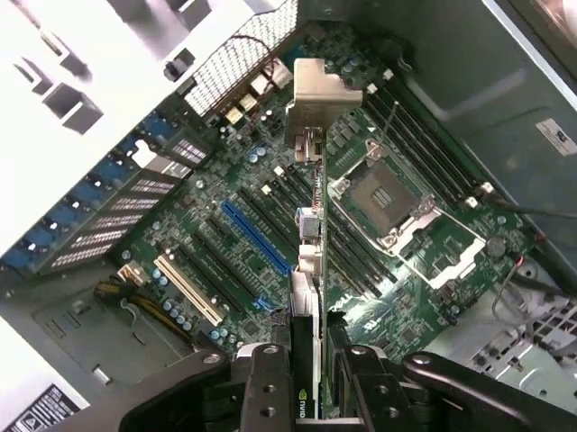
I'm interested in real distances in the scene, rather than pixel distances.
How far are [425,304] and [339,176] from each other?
15.3 cm

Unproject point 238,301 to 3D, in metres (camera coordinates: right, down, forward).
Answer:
(-0.048, 0.079, 0.346)

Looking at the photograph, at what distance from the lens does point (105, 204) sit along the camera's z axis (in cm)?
23.6

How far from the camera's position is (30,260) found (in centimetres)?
23.0

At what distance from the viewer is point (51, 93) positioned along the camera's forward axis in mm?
312

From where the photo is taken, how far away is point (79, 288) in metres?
0.278

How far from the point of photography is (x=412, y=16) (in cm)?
26.7

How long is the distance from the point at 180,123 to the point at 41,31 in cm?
21.4

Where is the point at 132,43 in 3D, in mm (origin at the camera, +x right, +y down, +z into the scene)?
(-155, -176, 349)

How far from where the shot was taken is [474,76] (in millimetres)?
262

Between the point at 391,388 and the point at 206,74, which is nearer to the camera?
the point at 391,388

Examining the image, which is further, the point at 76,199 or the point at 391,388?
the point at 76,199

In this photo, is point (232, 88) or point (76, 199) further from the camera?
point (232, 88)

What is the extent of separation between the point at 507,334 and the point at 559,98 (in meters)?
0.258

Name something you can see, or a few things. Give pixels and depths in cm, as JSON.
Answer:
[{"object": "open CPU socket", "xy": [383, 193], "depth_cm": 34.4}, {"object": "gpu", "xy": [306, 298], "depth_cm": 14.7}, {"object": "bracket", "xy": [317, 94], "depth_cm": 11.7}]

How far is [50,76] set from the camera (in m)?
0.345

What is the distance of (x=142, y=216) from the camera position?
0.333 m

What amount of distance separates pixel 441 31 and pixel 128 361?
0.334 metres
